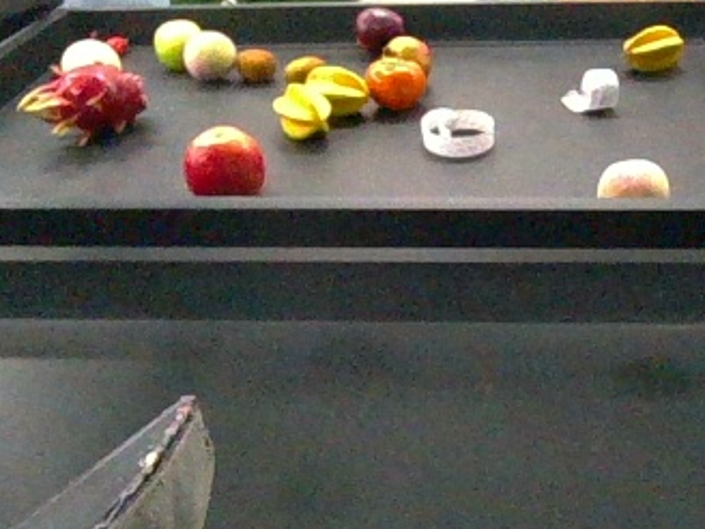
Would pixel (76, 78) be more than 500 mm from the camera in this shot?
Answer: Yes
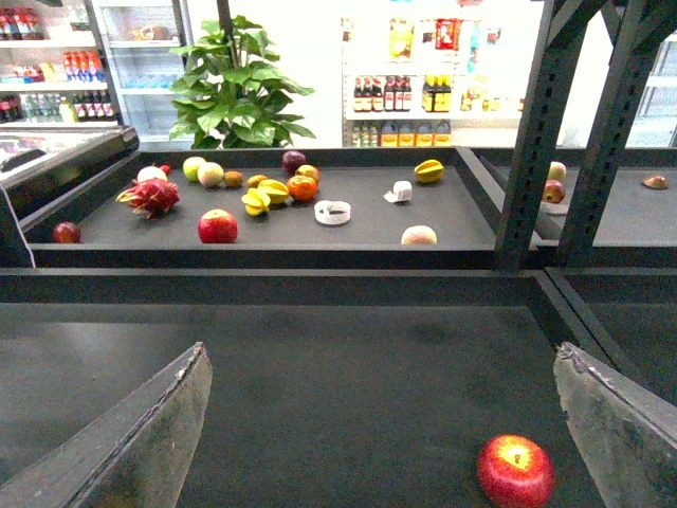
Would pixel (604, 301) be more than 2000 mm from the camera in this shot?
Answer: No
